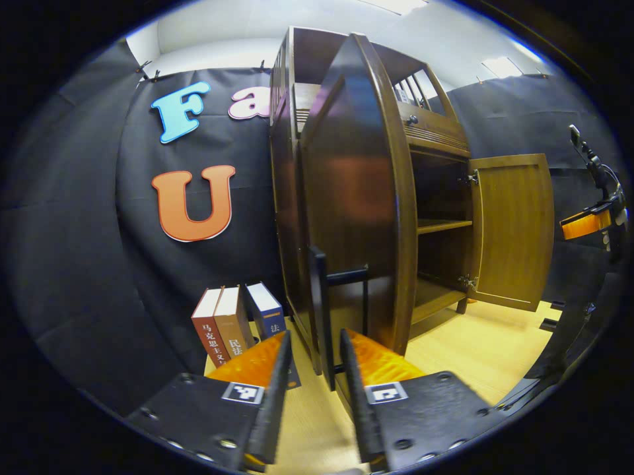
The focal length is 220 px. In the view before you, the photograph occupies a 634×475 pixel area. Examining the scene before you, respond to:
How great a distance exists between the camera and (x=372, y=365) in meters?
0.084

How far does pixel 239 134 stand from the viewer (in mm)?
670

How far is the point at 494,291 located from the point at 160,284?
1109 millimetres

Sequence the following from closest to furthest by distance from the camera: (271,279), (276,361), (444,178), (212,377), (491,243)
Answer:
(212,377) → (276,361) → (491,243) → (444,178) → (271,279)

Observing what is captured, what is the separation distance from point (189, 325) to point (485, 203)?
1.111 m

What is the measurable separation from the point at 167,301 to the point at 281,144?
712 mm

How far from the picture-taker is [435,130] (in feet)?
1.370

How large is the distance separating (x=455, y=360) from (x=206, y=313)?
0.582 meters

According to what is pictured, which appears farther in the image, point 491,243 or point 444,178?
point 444,178

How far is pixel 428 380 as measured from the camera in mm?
58

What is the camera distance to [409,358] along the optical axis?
426 mm

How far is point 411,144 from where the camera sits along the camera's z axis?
0.390 m

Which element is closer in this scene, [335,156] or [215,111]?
[335,156]

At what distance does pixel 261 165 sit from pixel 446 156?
1.975ft

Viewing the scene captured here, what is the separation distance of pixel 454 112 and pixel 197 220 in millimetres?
962

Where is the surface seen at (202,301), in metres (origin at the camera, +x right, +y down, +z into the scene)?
(-0.215, 0.134, 0.337)

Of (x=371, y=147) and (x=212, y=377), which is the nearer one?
(x=212, y=377)

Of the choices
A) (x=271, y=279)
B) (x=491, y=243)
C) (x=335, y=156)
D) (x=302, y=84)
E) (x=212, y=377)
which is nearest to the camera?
(x=212, y=377)

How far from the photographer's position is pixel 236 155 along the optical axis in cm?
67.6

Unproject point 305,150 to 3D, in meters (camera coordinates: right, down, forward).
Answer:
(-0.018, -0.148, 0.293)

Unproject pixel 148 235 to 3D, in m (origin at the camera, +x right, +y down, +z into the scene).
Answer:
(-0.589, -0.013, 0.566)

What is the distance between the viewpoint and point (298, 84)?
0.306 meters

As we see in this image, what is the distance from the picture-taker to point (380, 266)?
13.6 cm
